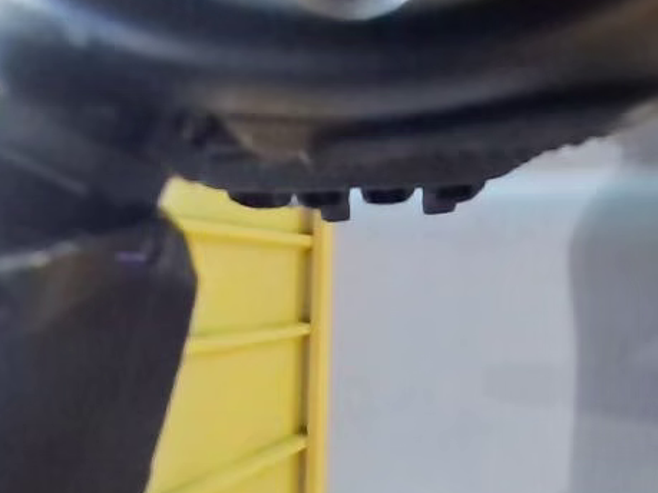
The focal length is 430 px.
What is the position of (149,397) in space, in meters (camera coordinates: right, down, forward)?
(-0.026, 0.022, 0.060)

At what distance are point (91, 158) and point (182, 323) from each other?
27mm

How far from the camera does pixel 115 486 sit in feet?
0.186

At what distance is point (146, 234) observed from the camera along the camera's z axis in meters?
0.062

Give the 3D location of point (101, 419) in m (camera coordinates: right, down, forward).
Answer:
(-0.029, 0.022, 0.052)

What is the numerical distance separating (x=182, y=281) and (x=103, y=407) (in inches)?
0.83

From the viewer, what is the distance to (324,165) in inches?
2.62

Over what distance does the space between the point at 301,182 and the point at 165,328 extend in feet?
0.105

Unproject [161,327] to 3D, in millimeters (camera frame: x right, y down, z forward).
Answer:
(-24, 12, 61)

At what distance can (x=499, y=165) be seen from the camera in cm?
6.9

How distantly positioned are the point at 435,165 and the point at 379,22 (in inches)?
0.92

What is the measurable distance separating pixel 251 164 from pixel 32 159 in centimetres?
2.9

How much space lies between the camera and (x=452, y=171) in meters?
0.070

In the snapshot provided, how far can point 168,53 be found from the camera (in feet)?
0.172

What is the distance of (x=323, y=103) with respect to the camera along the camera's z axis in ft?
0.186

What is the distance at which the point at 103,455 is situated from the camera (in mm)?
53

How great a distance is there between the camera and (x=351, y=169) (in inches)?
2.69

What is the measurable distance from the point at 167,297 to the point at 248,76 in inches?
1.29
